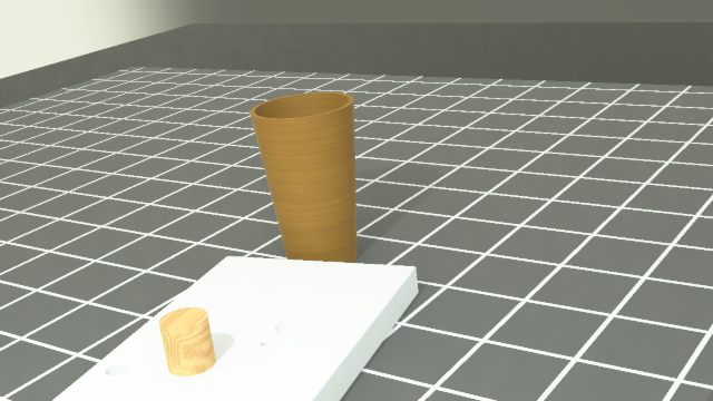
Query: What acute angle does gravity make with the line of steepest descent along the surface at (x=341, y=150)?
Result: 5°
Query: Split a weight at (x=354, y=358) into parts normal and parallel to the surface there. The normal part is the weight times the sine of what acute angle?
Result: 0°
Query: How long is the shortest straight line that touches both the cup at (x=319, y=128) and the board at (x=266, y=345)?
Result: 0.016 m
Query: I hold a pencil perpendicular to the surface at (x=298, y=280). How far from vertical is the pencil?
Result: 0°
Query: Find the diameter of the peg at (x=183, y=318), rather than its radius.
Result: 0.026 m
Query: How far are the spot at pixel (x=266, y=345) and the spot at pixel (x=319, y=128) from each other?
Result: 0.155 m
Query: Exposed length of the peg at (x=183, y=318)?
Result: 0.028 m
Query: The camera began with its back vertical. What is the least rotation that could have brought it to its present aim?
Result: 19°
